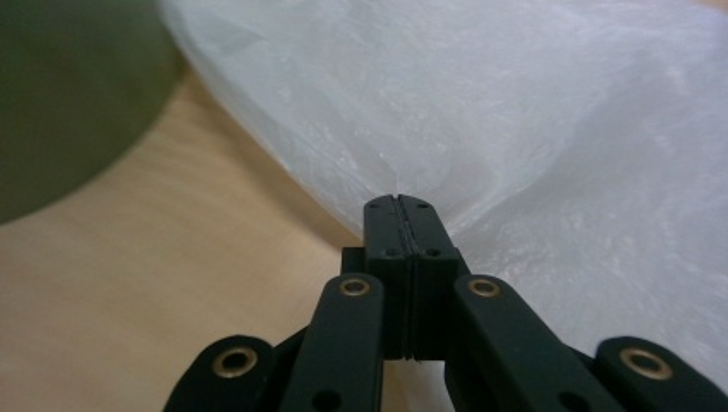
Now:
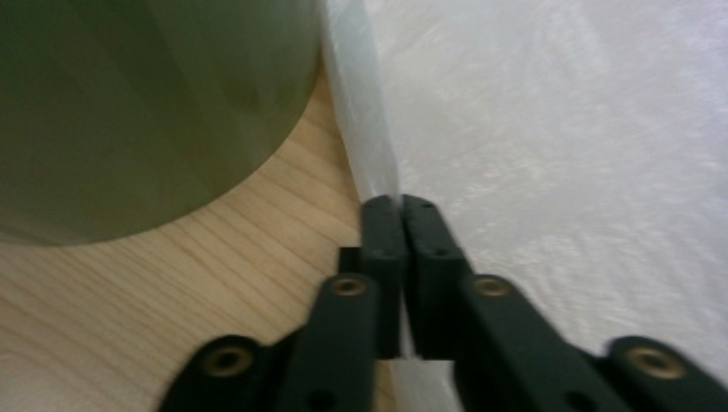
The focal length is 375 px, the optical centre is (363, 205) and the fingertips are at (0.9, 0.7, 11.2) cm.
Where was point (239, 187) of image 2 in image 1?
[113, 174]
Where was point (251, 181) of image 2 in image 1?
[125, 169]
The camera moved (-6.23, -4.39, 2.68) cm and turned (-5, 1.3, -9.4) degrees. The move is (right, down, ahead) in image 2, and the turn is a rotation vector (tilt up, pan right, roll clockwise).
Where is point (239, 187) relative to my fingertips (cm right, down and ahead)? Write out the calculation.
Same point in image 1: (113, 174)
Lens distortion: small
Without the rotation = (113, 174) rotated by (5, -1.3, 9.4) degrees = (108, 97)
Shift in x = 108 − 239 = -131 px
Pixels from centre = 108 − 363 = -255 px
Depth = (focal length × move right − pixels from centre × move ahead) ÷ shift = (375 × (-6.23) − (-255) × 2.68) ÷ (-131) = (-2336.25 − (-683.4)) ÷ (-131) = -1652.85 ÷ (-131) = 12.6 cm
Right of the camera = (x − centre x) × depth ÷ focal length = (239 − 363) × 12.6 ÷ 375 = -4.2 cm
Down from the camera = (y − centre y) × depth ÷ focal length = (187 − 205) × 12.6 ÷ 375 = -0.6 cm
Offset = (right, down, depth) − fingertips = (-4.2, -0.6, 12.6) − (0.9, 0.7, 11.2) = (-5.1, -1.3, 1.4) cm
If I closed now, would that point be between the fingertips? no
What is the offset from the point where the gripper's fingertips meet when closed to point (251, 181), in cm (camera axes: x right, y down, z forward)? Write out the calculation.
Same point in image 1: (125, 169)
Lens distortion: small
Without the rotation = (125, 169) rotated by (5, -1.3, 9.4) degrees = (121, 94)
Shift in x = 121 − 251 = -130 px
Pixels from centre = 121 − 363 = -242 px
Depth = (focal length × move right − pixels from centre × move ahead) ÷ shift = (375 × (-6.23) − (-242) × 2.68) ÷ (-130) = (-2336.25 − (-648.56)) ÷ (-130) = -1687.69 ÷ (-130) = 13.0 cm
Right of the camera = (x − centre x) × depth ÷ focal length = (251 − 363) × 13.0 ÷ 375 = -3.9 cm
Down from the camera = (y − centre y) × depth ÷ focal length = (181 − 205) × 13.0 ÷ 375 = -0.8 cm
Offset = (right, down, depth) − fingertips = (-3.9, -0.8, 13.0) − (0.9, 0.7, 11.2) = (-4.8, -1.5, 1.8) cm
If I closed now, would that point be between the fingertips? no
